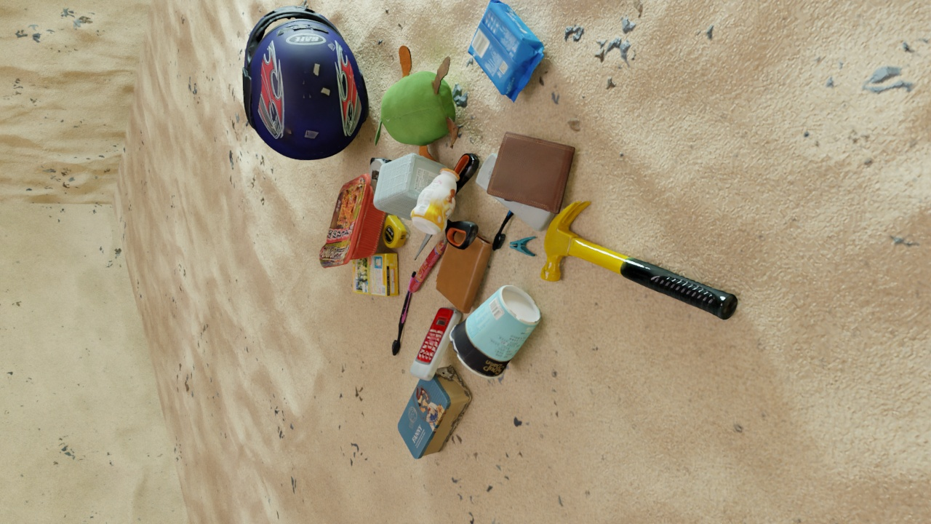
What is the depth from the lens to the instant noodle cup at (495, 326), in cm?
104.0
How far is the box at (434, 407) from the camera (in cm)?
121.9
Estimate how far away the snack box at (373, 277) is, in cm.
138.2
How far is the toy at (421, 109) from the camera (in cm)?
118.4
